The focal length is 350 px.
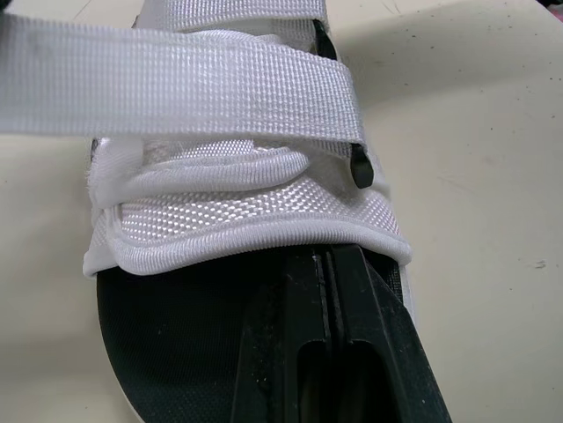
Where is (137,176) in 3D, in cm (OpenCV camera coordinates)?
(-3.4, -0.8, 8.0)

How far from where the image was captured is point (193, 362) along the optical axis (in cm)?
8.7

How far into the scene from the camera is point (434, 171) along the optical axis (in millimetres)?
140

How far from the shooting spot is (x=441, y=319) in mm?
105

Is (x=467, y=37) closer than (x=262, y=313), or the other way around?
(x=262, y=313)

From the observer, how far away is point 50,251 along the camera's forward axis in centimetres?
14.9

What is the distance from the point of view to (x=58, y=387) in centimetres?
11.1

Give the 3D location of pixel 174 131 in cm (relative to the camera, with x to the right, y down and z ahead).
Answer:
(-2.4, -1.7, 7.5)

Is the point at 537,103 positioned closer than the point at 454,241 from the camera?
No

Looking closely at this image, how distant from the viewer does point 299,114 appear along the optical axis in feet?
0.262

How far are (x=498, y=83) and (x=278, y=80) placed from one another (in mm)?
137

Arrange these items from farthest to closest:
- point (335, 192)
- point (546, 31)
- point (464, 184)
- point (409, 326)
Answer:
point (546, 31)
point (464, 184)
point (335, 192)
point (409, 326)

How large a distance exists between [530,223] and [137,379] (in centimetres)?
13.3

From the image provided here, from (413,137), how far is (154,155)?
4.55 inches

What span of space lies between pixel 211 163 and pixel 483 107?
5.48 inches

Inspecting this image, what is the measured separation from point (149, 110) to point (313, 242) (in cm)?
4.5

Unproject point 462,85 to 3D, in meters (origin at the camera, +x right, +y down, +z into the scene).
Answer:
(0.087, -0.061, 0.168)

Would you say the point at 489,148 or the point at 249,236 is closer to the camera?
the point at 249,236

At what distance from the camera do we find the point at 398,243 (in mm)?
95

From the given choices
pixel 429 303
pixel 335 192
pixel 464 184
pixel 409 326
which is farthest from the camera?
pixel 464 184

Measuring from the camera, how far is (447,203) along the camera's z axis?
5.10 inches

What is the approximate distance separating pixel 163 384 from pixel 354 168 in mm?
72

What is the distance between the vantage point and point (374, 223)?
3.41 inches
